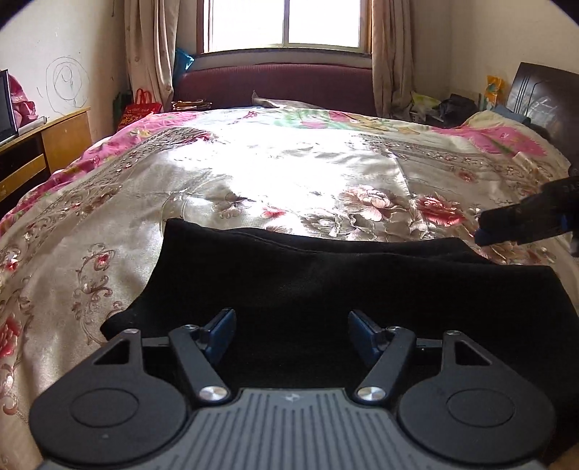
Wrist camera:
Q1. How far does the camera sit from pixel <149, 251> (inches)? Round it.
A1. That's 10 in.

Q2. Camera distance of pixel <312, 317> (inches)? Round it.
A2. Its depth is about 6 in.

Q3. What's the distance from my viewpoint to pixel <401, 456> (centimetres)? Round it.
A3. 4 cm, roughly.

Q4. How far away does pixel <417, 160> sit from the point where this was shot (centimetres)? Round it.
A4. Roughly 58 cm.

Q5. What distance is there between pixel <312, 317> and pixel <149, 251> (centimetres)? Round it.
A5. My estimate is 20 cm.

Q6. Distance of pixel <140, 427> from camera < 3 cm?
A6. no

